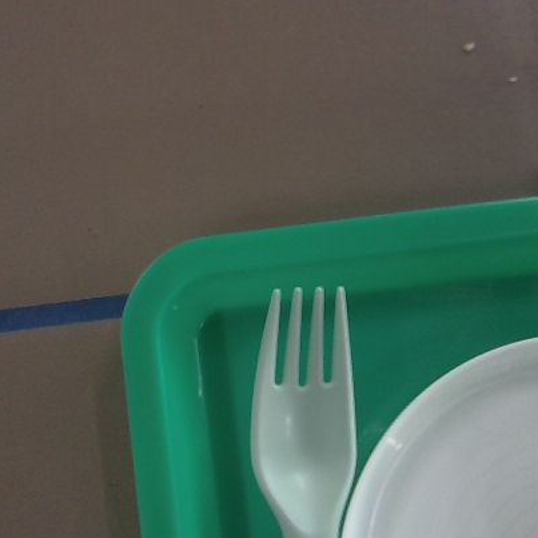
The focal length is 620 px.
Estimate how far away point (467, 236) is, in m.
0.224
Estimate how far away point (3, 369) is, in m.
0.256
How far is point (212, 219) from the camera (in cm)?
26.0
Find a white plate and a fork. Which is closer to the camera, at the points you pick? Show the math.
White plate: pixel (522, 494), depth ≈ 24.0 cm
Fork: pixel (305, 426), depth ≈ 16.4 cm
Depths: 16.4 < 24.0
Answer: fork
